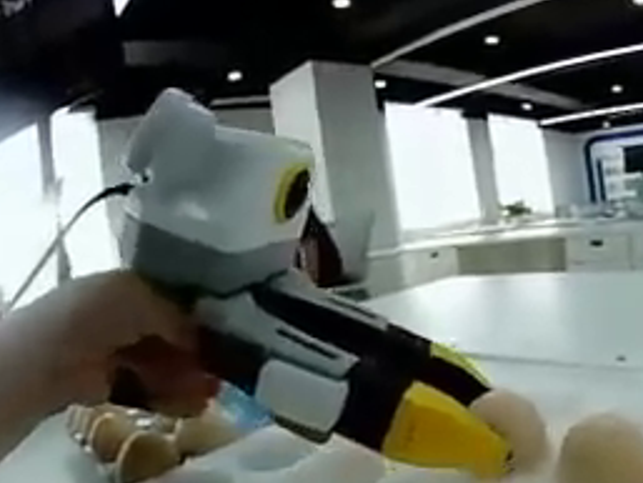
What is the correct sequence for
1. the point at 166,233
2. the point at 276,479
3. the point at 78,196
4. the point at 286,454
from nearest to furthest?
the point at 166,233 < the point at 276,479 < the point at 286,454 < the point at 78,196

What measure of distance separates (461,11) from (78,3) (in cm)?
390.0

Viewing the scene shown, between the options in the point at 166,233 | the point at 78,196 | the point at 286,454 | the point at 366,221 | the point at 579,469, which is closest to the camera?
the point at 579,469

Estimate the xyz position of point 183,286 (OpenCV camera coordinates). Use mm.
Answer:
(-56, 16, 211)

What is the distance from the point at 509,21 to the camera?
4.322 meters

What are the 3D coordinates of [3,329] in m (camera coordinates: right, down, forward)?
(-0.138, 0.027, 0.195)

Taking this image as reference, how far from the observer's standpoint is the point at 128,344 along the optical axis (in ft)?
0.736

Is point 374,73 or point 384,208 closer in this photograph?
point 384,208

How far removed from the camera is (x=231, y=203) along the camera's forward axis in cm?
20.9

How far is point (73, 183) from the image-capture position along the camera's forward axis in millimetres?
4310

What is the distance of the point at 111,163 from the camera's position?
4554mm

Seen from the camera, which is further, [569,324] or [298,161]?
[569,324]

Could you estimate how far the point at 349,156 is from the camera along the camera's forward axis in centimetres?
463.0

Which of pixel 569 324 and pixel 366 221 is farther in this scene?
pixel 366 221

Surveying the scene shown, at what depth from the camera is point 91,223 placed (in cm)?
432.0

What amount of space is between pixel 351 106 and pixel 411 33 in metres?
0.849

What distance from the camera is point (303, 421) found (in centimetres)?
18.0

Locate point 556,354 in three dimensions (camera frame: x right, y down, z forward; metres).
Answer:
(0.213, 0.099, 0.438)

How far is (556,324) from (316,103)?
4143mm

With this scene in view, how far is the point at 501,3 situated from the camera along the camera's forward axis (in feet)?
12.866

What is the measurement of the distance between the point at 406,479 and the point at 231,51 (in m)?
4.568

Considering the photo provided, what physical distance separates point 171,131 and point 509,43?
536.5 cm

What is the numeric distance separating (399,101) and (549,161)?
6.078 ft
